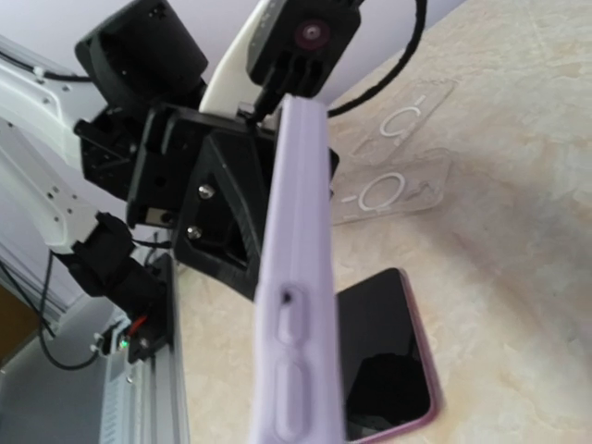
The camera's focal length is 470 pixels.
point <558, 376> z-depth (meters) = 0.249
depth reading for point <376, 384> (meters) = 0.318
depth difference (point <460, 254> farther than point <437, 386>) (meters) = 0.067
